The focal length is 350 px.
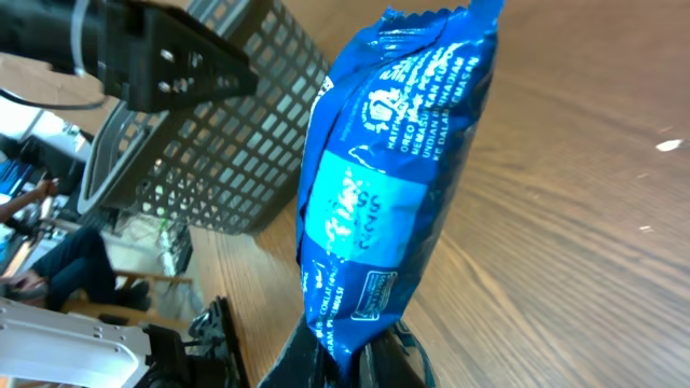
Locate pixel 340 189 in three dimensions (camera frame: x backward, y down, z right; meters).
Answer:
(-0.064, -0.001, 0.000)

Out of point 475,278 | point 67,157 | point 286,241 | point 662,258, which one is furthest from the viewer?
point 67,157

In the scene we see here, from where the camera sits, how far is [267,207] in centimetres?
63.7

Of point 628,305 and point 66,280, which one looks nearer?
point 628,305

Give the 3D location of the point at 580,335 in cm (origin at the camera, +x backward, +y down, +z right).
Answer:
(-30.7, 12.7, 21.1)

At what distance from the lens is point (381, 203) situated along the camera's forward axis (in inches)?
2.45

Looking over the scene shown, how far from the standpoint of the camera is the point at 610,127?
14.29 inches

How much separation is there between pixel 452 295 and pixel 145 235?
343.1 centimetres

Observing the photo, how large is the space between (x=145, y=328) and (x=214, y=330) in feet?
0.508

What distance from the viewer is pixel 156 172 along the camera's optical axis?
49.2 centimetres

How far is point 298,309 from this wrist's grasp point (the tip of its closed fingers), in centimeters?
46.4

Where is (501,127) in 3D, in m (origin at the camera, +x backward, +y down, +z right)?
(-0.443, -0.082, 0.204)

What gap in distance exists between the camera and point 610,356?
0.288 meters

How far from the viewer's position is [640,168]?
331 mm

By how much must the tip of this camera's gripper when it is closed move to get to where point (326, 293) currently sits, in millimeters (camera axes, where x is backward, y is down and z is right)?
(26, -15, -3)

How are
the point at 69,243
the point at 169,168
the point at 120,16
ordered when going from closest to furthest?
the point at 120,16
the point at 169,168
the point at 69,243

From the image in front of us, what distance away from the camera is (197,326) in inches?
24.24

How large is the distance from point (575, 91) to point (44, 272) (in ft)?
7.207

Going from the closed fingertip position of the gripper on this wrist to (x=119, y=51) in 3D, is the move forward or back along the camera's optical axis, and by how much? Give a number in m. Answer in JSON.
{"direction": "forward", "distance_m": 0.141}

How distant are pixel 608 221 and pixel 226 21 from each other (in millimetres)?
472

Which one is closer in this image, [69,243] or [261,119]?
[261,119]

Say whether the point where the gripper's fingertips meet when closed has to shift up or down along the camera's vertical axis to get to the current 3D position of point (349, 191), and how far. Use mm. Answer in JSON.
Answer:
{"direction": "up", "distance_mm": 35}

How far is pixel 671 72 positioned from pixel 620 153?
0.319ft

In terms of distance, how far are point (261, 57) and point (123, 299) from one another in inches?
85.97

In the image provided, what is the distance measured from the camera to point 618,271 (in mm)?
309

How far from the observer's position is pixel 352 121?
6.2 centimetres

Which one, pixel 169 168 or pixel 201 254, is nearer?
pixel 169 168
